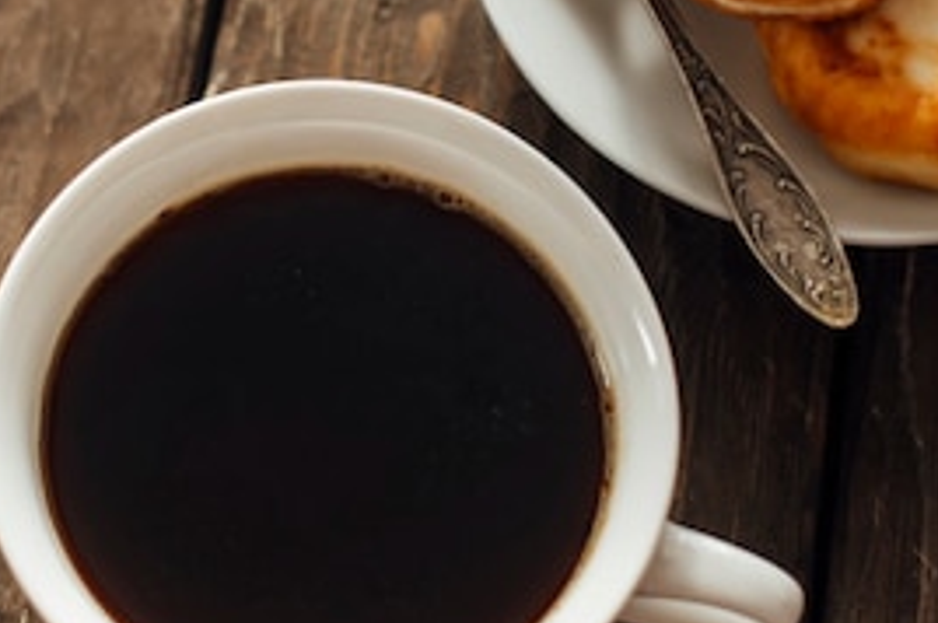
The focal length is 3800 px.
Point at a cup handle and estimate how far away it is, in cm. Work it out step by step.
Position in the image: (715, 593)
Edges: (642, 579), (799, 610)
Apparent span = √((799 − 642)² + (610 − 579)²) = 160 px
Physical span ≈ 2.3 cm
Distance = focal length × physical span ÷ apparent span = 3800 × 2.3 ÷ 160 = 54.6 cm
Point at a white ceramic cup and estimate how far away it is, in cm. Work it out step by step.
Position in the image: (533, 222)
Edges: (22, 250), (799, 614)
Apparent span = √((799 − 22)² + (614 − 250)²) = 858 px
Physical span ≈ 12.6 cm
Distance = focal length × physical span ÷ apparent span = 3800 × 12.6 ÷ 858 = 55.8 cm
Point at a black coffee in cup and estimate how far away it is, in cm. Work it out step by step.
Position in the image: (323, 439)
Edges: (50, 411), (603, 460)
Apparent span = √((603 − 50)² + (460 − 411)²) = 555 px
Physical span ≈ 8.3 cm
Distance = focal length × physical span ÷ apparent span = 3800 × 8.3 ÷ 555 = 56.8 cm
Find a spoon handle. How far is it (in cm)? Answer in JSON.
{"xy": [757, 173], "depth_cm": 58.0}
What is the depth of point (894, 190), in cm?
58.4
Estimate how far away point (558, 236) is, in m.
0.568
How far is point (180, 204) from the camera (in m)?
0.580
